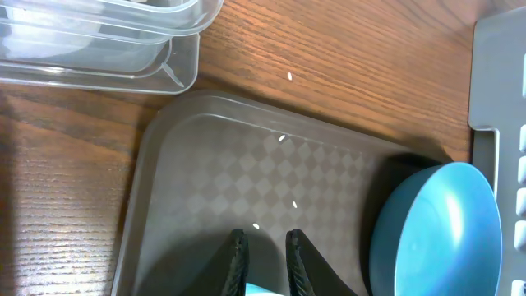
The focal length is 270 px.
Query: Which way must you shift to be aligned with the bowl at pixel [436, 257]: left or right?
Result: right
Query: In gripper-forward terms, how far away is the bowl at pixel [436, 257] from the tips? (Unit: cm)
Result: 16.6
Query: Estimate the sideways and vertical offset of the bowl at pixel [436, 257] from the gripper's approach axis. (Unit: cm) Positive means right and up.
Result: 21.4, -19.5
